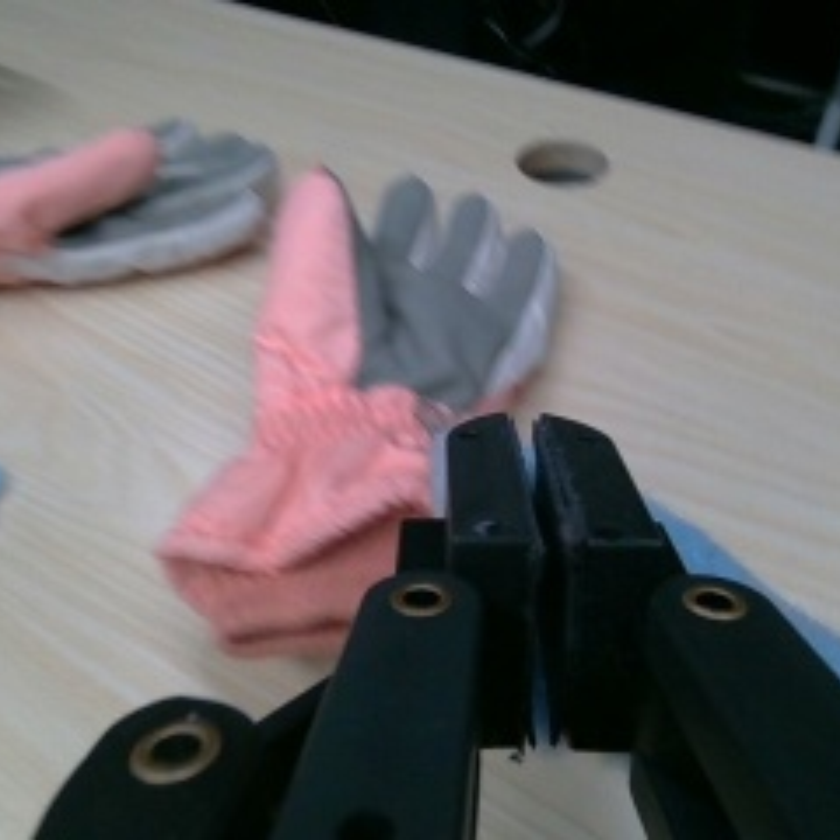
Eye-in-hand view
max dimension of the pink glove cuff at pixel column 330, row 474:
3.1 inches
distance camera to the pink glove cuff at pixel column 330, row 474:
8.4 inches
